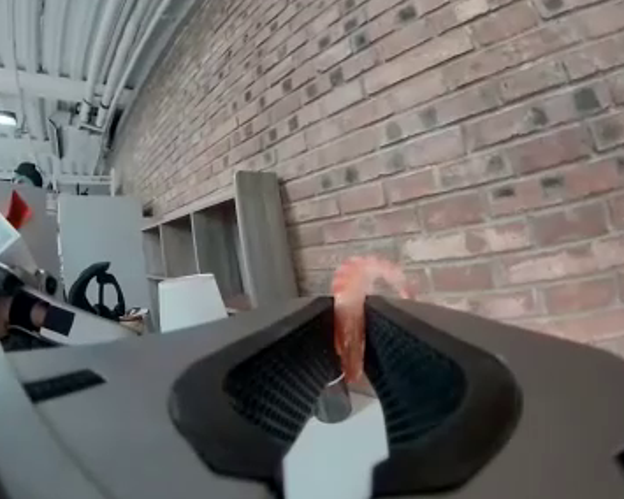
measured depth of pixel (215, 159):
0.96 meters
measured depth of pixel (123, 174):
2.41 meters
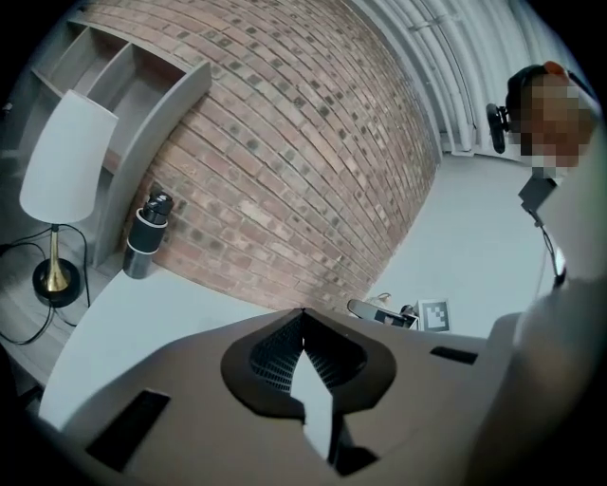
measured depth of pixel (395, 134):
0.63 meters
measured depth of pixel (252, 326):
0.08 meters
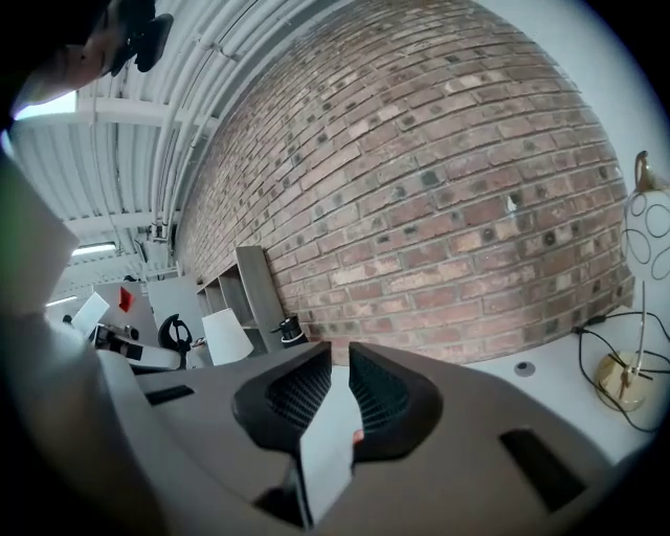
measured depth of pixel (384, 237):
0.42 meters
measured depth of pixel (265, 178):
0.63 meters
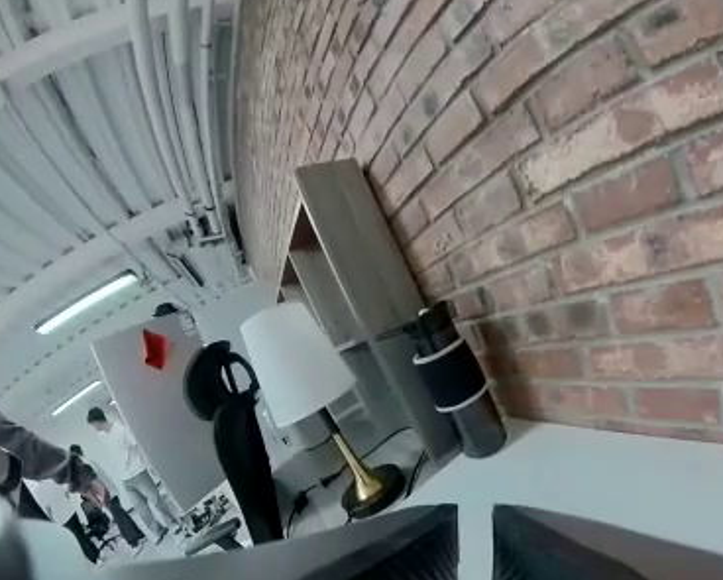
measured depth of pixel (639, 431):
0.23 meters
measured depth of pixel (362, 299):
0.55 meters
